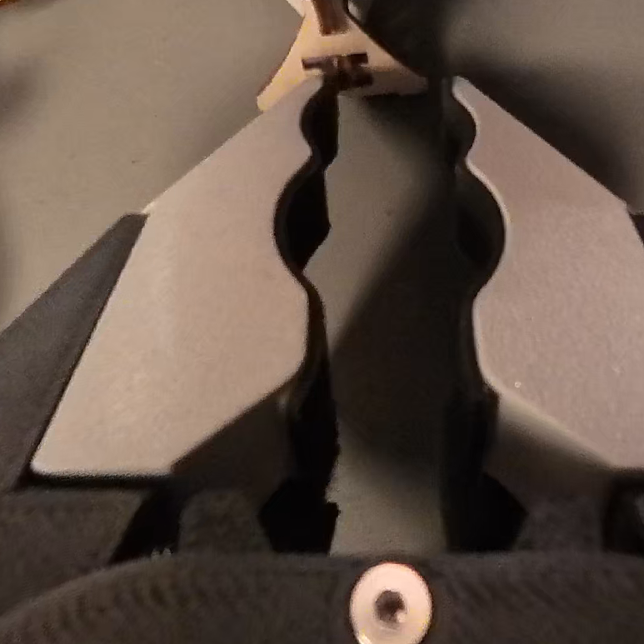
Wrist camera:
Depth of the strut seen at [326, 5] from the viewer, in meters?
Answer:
0.132 meters
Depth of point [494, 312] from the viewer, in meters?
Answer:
0.080 meters
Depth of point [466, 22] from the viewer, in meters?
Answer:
0.146 meters
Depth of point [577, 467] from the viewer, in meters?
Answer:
0.068 meters
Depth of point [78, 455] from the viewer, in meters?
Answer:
0.073 meters
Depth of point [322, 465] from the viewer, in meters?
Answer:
0.146 meters
